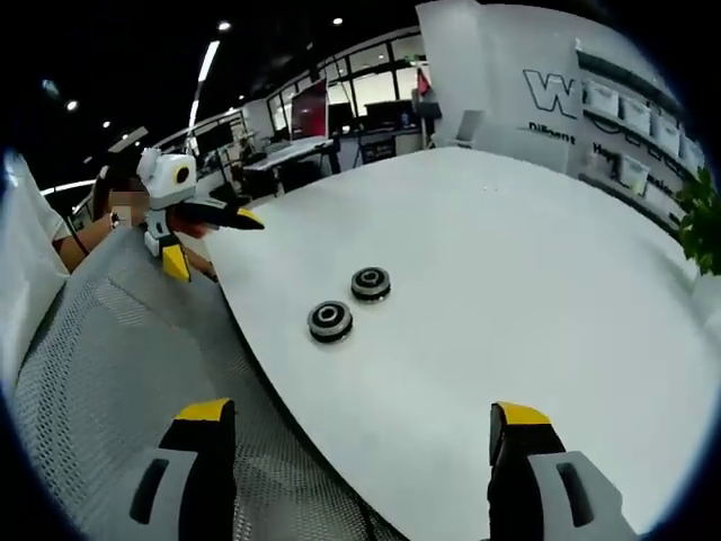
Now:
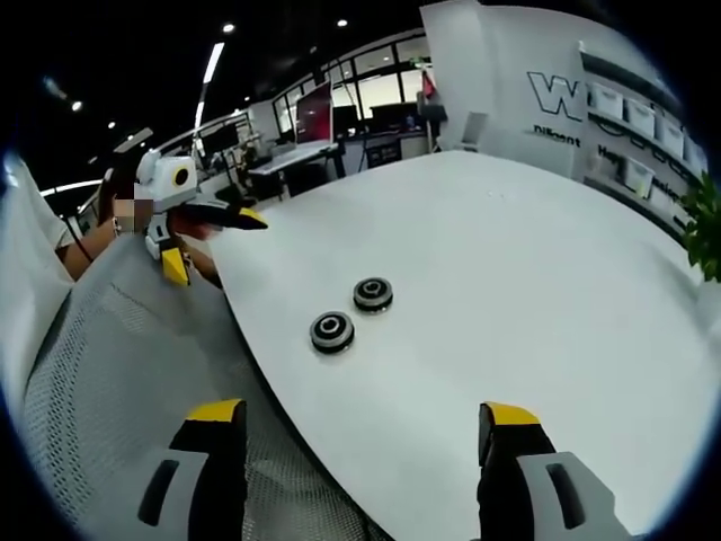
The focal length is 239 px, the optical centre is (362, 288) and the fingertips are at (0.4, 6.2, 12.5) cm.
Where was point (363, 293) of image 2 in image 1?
[361, 282]
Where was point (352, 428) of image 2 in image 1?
[352, 420]
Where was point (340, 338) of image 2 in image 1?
[338, 327]
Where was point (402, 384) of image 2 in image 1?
[402, 375]
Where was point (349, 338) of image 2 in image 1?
[347, 327]
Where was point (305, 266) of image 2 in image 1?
[302, 258]
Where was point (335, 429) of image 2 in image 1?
[335, 421]
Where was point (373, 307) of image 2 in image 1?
[371, 296]
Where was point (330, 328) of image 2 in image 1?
[328, 317]
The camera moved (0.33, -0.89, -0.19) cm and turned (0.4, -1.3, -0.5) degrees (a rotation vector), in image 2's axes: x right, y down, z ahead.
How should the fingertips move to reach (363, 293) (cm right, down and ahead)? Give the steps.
In image 1: (361, 282)
Lens distortion: small
Corrected for the turn = (361, 282) rotated by (-0.4, 1.3, 0.5) degrees = (366, 284)
Parallax in y = 284 - 293 = -9 px, too small to triangulate
Estimated depth ~ 25.7 cm
Right of the camera = (x - centre x) * depth / focal length = (363 - 362) * 25.7 / 239 = 0.1 cm
Down from the camera = (y - centre y) * depth / focal length = (293 - 288) * 25.7 / 239 = 0.5 cm
Offset = (right, down, depth) - fingertips = (0.1, 0.5, 25.7) - (0.4, 6.2, 12.5) = (-0.3, -5.7, 13.2) cm
Between the fingers? no
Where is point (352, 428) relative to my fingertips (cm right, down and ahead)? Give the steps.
In image 1: (352, 420)
Lens distortion: too large to triangulate
Estimated depth ~ 16.5 cm
Right of the camera ~ -0.9 cm
Down from the camera ~ 11.0 cm
Offset = (right, down, depth) - fingertips = (-0.9, 11.0, 16.5) - (0.4, 6.2, 12.5) = (-1.3, 4.8, 4.0) cm
Between the fingers? no
